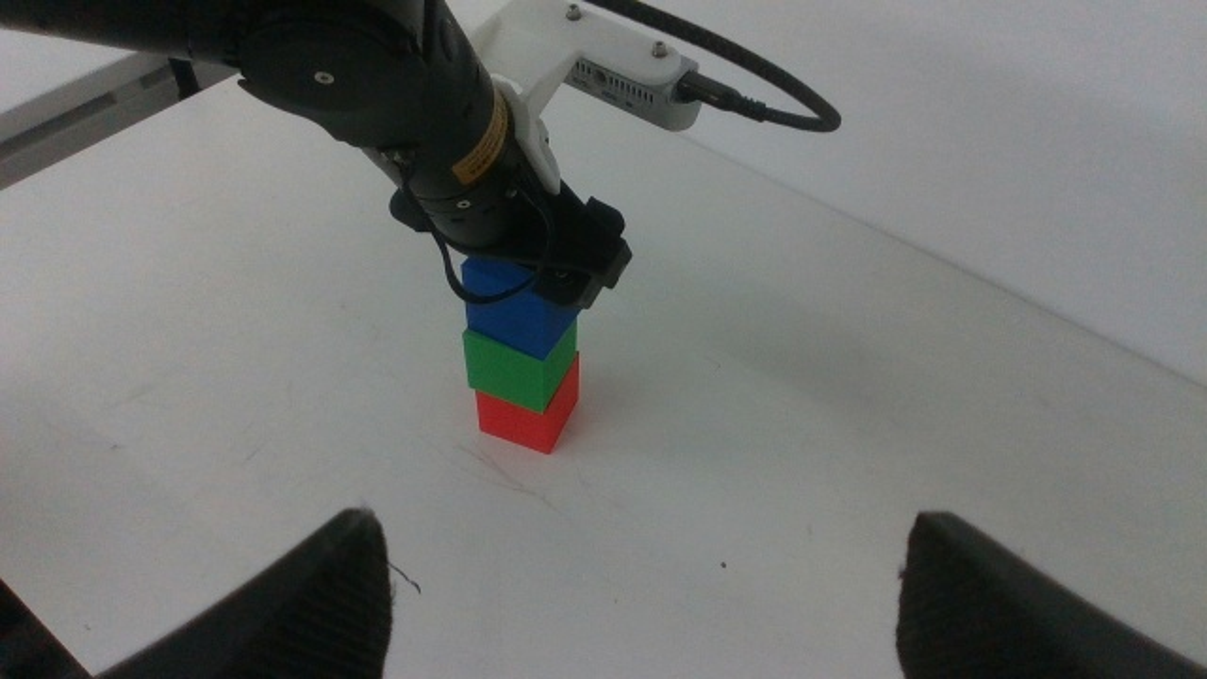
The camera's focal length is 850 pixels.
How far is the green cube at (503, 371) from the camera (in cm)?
51.5
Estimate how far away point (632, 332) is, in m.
0.64
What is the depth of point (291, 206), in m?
0.70
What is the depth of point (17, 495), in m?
0.52
